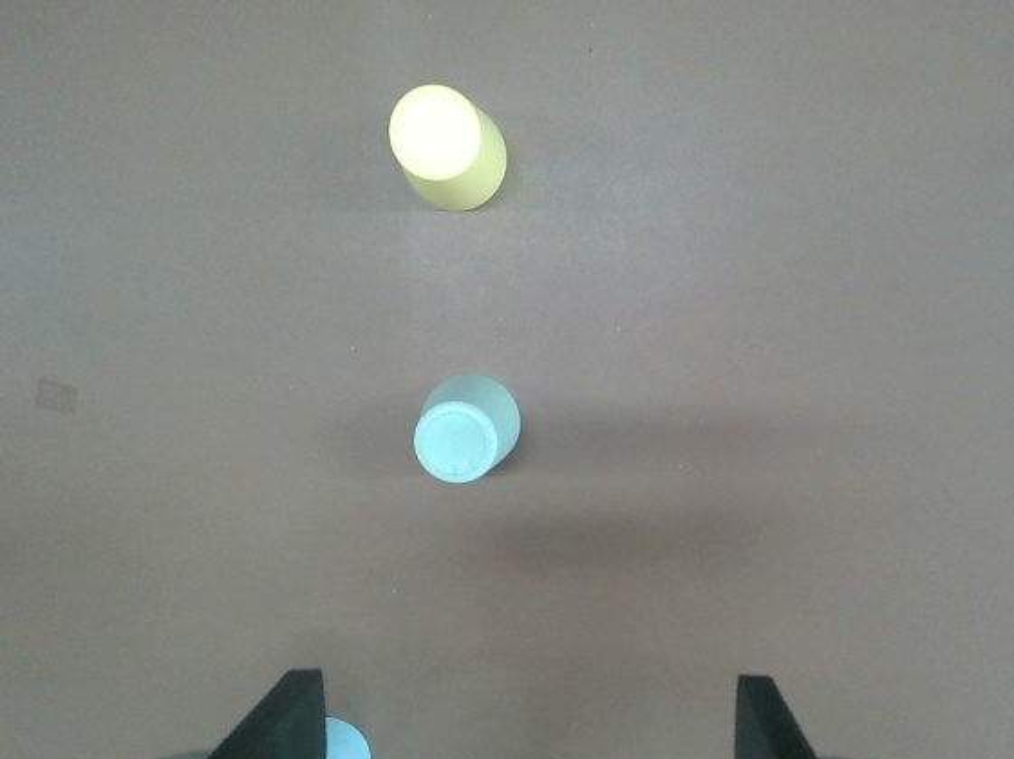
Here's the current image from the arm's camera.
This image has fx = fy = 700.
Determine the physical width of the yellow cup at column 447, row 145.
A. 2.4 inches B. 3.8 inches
A. 2.4 inches
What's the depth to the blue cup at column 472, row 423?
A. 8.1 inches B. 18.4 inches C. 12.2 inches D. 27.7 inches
B. 18.4 inches
